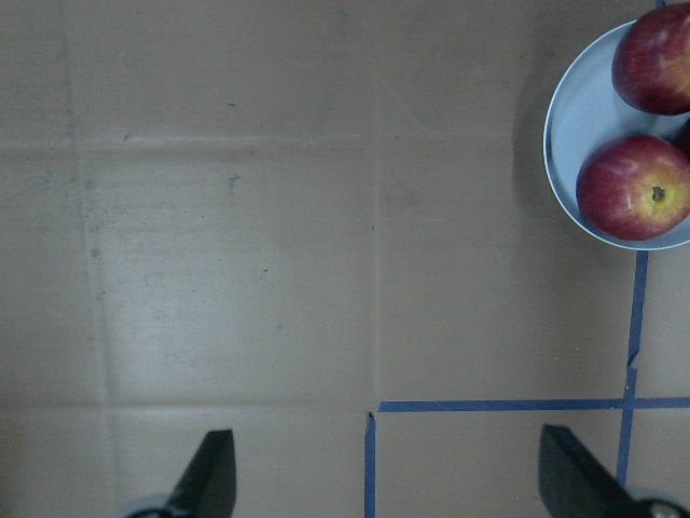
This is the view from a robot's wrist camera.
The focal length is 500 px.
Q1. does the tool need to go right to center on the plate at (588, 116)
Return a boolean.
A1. True

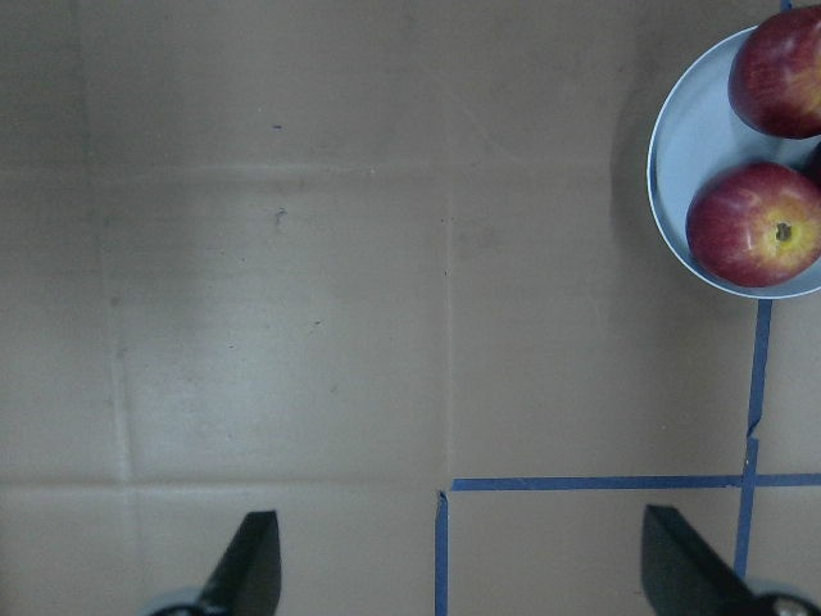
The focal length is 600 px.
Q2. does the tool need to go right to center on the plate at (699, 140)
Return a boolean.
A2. True

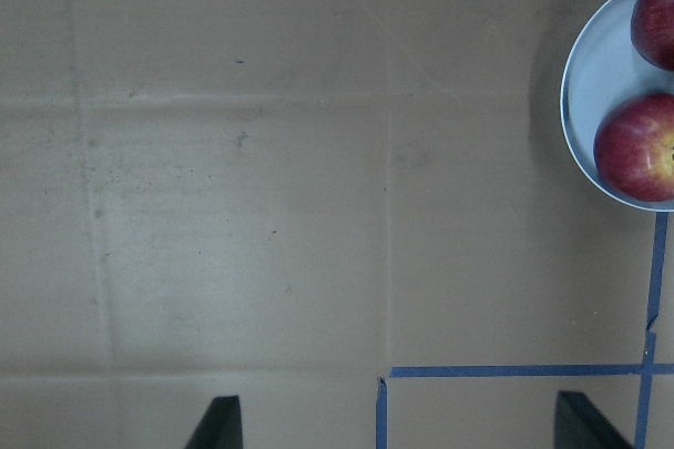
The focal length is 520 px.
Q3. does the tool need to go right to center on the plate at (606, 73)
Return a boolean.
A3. True

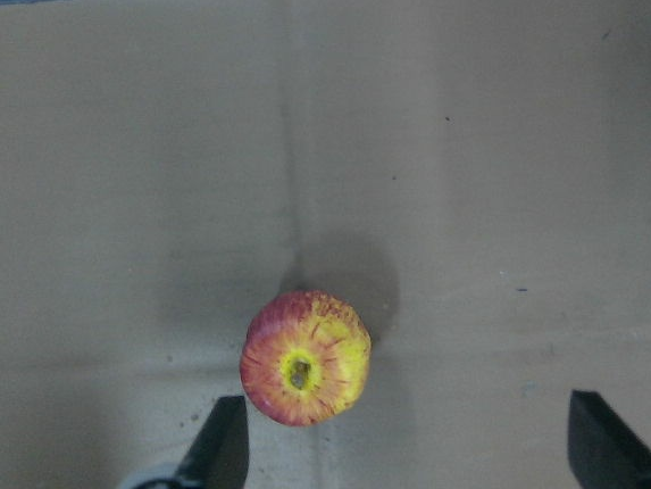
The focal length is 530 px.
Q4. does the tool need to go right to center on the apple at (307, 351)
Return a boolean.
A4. False

